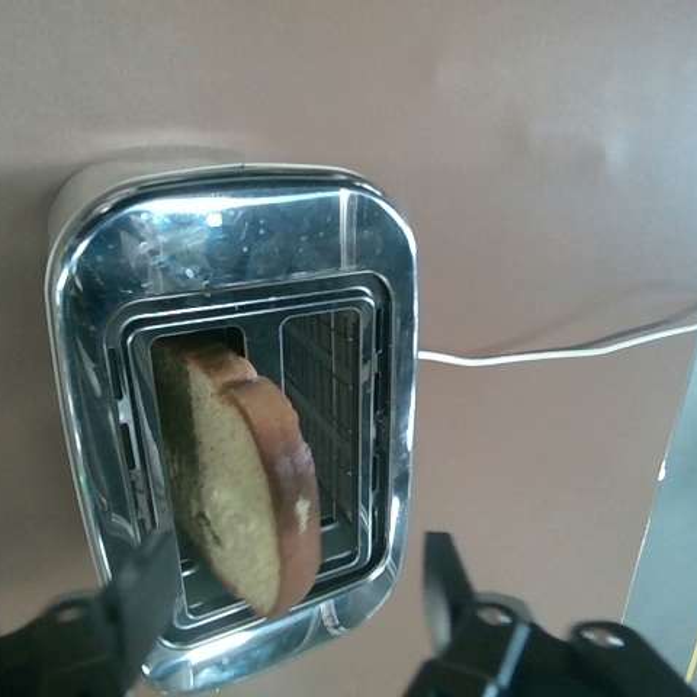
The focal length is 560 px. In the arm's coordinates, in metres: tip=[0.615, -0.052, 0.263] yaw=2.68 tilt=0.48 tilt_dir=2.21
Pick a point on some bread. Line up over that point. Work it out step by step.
Bread: at (237, 450)
Going straight down, the gripper lands at: (270, 500)
Offset right in the image ≈ -0.005 m
Offset up in the image ≈ 0.011 m
Image right, in the arm's axes = (cos(yaw), sin(yaw)) = (cos(2.68), sin(2.68)) = (-0.895, 0.445)
Image up, in the arm's axes = (-sin(yaw), cos(yaw)) = (-0.445, -0.895)
Move = offset right × image right + offset up × image up = -0.005 × (-0.895, 0.445) + 0.011 × (-0.445, -0.895) = (0.000, -0.012) m
Target = tip + move = (0.615, -0.052) + (0.000, -0.012) = (0.615, -0.064) m
Length of the move = √(0.000² + (-0.012)²) = 0.012 m
Lined up to begin with (within 0.02 m)? 0.012 < 0.02, so yes
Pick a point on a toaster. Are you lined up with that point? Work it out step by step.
Toaster: at (282, 262)
Going straight down, the gripper lands at: (270, 500)
Offset right in the image ≈ 0.026 m
Offset up in the image ≈ 0.071 m
Image right, in the arm's axes = (cos(yaw), sin(yaw)) = (cos(2.68), sin(2.68)) = (-0.895, 0.445)
Image up, in the arm's axes = (-sin(yaw), cos(yaw)) = (-0.445, -0.895)
Move = offset right × image right + offset up × image up = 0.026 × (-0.895, 0.445) + 0.071 × (-0.445, -0.895) = (-0.055, -0.052) m
Target = tip + move = (0.615, -0.052) + (-0.055, -0.052) = (0.560, -0.104) m
Length of the move = √((-0.055)² + (-0.052)²) = 0.076 m
Lined up (within 0.02 m)? 0.076 ≥ 0.02, so no
